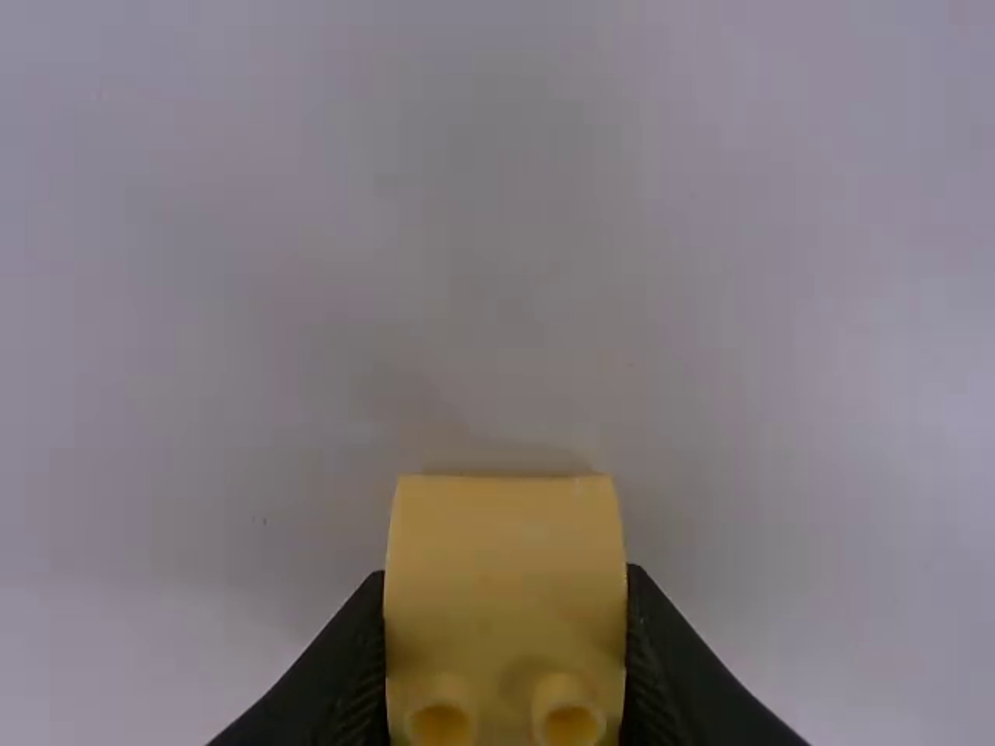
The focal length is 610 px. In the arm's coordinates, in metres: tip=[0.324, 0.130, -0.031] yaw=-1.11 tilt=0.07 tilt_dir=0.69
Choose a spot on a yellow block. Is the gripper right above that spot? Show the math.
Yellow block: at (506, 561)
Where the gripper would land: (503, 603)
Gap right in the image ≈ 0.002 m
Gap up in the image ≈ 0.017 m
Image right, in the arm's axes = (cos(yaw), sin(yaw)) = (cos(-1.11), sin(-1.11)) = (0.445, -0.896)
Image up, in the arm's axes = (-sin(yaw), cos(yaw)) = (0.896, 0.445)
Move = gap right × image right + gap up × image up = 0.002 × (0.445, -0.896) + 0.017 × (0.896, 0.445) = (0.016, 0.006) m
New position = tip + move = (0.324, 0.130) + (0.016, 0.006) = (0.340, 0.136) m
Length of the move = √(0.016² + 0.006²) = 0.017 m
Lined up (within 0.02 m)? 0.017 < 0.02, so yes
